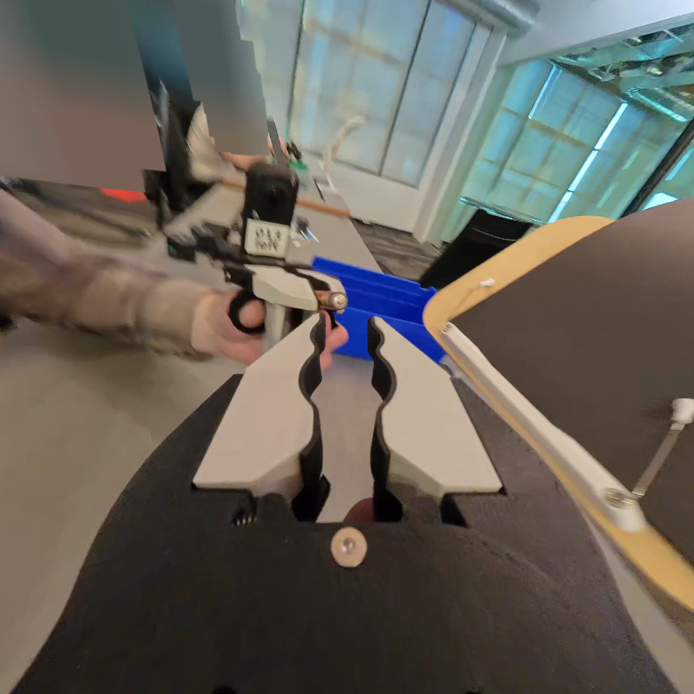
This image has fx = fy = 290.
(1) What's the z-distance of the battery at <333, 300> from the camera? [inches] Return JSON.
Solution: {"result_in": 6.9}
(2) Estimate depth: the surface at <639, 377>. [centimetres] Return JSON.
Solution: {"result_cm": 22.7}
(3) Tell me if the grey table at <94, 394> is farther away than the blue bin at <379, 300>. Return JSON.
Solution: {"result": false}
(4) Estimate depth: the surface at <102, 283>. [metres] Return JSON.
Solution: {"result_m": 0.318}
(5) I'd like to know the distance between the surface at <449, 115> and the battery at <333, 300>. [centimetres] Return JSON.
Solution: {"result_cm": 569.3}
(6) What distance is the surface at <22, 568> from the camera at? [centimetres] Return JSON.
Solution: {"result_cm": 21.2}
